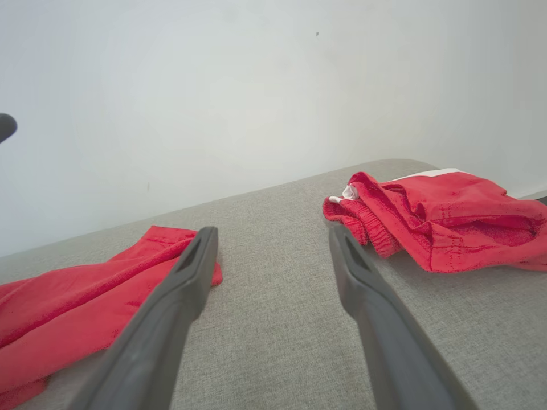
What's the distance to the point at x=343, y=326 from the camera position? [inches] 7.6 in.
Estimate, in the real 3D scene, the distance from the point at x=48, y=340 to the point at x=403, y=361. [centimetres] 23.4 cm.
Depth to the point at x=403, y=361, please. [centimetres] 5.9 cm.
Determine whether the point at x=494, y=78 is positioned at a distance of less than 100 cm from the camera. Yes.
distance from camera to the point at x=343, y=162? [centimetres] 62.4 cm.
